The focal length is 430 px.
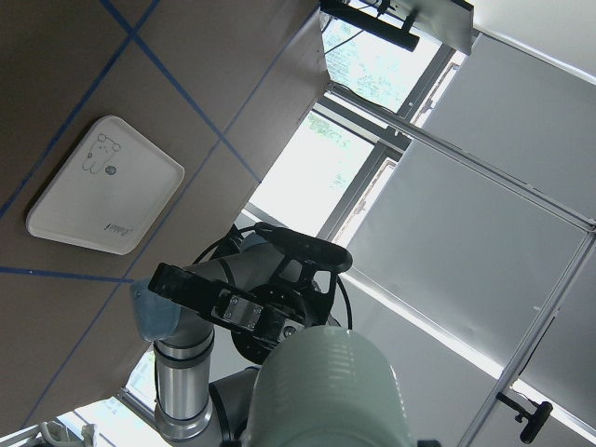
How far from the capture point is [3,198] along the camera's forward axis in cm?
58.4

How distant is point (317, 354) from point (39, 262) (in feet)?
2.232

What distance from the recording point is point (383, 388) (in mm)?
178

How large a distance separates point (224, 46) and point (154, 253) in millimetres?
511

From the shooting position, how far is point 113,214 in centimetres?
81.1

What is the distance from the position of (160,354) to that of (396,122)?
1053mm

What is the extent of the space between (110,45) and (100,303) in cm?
58.2

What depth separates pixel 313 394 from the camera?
0.548 feet

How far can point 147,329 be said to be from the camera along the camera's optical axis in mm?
486

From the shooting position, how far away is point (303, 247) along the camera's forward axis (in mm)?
440

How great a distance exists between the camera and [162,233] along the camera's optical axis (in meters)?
1.024

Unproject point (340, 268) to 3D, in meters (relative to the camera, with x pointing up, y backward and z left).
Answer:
(-0.043, -0.432, -0.042)

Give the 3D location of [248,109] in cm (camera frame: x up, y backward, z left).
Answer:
(28.0, -104.2, 12.0)

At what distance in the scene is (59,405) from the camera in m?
1.061

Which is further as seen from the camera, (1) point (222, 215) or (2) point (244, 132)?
(1) point (222, 215)

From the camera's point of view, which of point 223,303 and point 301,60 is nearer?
point 223,303

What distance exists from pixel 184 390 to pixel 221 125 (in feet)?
1.997

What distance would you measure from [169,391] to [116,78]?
0.451 metres

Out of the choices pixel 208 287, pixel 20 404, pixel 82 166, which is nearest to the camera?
pixel 208 287

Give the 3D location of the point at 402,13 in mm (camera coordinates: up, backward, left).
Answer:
(554, -1128, -273)

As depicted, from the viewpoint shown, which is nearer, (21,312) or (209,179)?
(21,312)

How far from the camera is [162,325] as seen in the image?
1.606ft

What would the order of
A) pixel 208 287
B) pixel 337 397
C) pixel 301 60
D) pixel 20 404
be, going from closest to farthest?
pixel 337 397 < pixel 208 287 < pixel 20 404 < pixel 301 60
